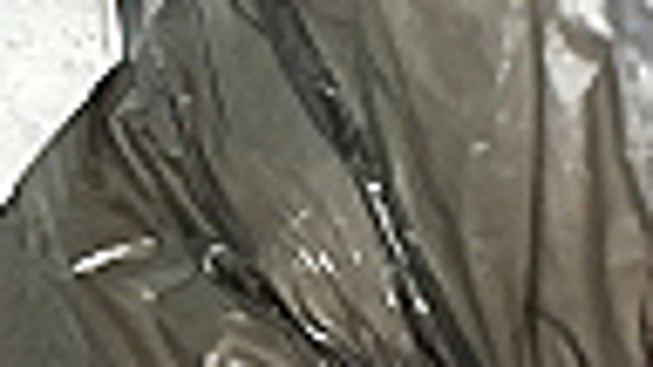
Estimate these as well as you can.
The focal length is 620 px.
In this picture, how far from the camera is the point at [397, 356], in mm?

approximately 131 mm

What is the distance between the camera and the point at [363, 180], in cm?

approximately 13.4 cm

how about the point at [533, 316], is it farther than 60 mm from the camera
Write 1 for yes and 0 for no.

1

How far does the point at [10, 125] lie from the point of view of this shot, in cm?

approximately 70.7 cm

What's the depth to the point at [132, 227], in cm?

approximately 16.3 cm

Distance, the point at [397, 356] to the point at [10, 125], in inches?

approximately 26.7 in

